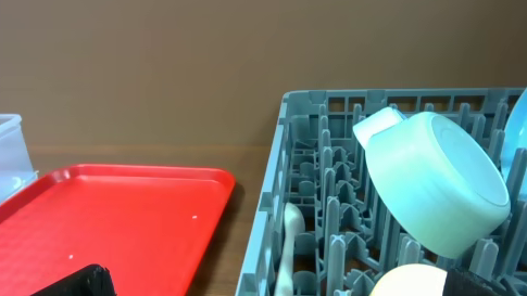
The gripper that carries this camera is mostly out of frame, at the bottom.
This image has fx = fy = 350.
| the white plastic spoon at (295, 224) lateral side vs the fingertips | Right |
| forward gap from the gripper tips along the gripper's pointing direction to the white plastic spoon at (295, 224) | 9.0 in |
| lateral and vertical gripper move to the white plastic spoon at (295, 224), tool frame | Right by 0.7 in, then down by 5.7 in |
